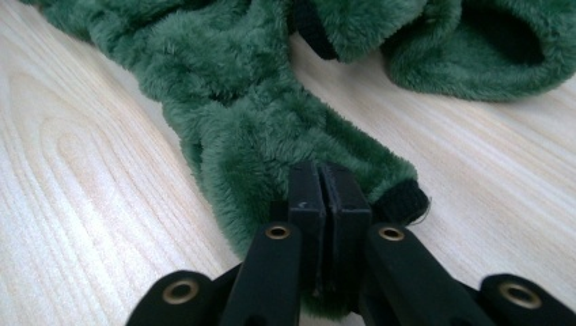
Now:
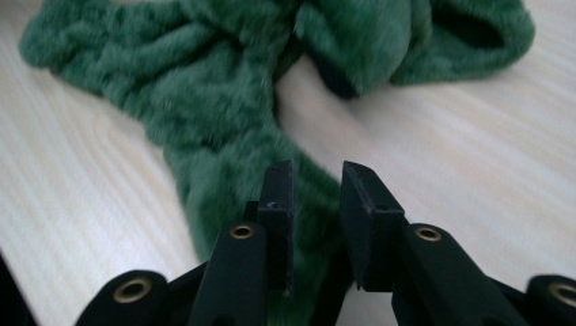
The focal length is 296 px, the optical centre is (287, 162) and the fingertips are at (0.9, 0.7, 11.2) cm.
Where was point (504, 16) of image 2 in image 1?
[551, 19]
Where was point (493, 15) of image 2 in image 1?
[537, 14]
